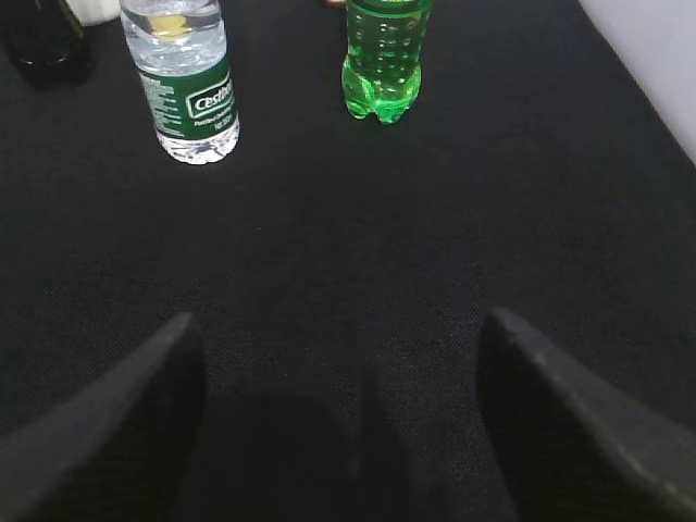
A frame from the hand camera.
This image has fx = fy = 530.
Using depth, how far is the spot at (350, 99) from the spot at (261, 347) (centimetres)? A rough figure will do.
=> 20
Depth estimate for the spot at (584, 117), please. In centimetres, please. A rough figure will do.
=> 42
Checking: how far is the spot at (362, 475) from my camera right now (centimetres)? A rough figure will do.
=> 25
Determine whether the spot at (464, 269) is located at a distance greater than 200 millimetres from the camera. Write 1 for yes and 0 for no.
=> 1
